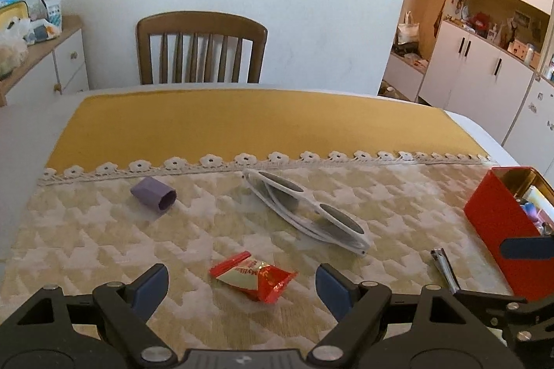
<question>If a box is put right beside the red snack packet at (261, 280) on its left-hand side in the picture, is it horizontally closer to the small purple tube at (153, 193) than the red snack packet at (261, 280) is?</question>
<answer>yes</answer>
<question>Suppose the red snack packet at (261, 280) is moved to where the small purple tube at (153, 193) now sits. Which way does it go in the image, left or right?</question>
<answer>left</answer>
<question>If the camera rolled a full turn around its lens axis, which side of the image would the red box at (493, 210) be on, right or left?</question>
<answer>right</answer>
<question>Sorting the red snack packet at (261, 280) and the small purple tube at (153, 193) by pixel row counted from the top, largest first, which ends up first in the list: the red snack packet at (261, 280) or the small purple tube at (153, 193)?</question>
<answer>the red snack packet</answer>
